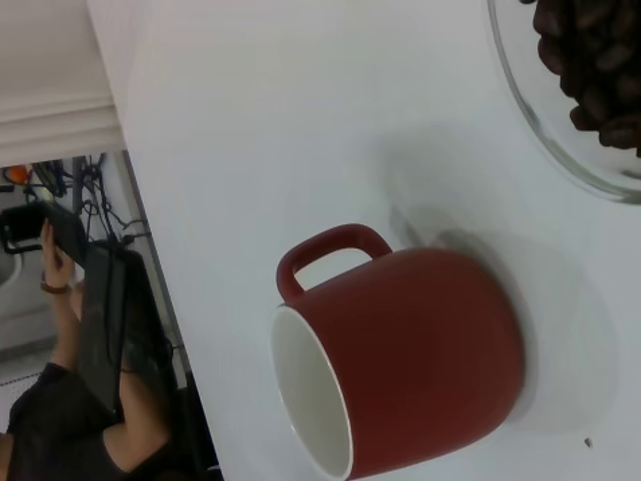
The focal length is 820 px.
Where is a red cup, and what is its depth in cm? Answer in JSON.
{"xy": [399, 352], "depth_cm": 31.9}
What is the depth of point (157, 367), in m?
1.421
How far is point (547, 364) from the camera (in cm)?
34.4
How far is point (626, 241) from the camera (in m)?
0.283
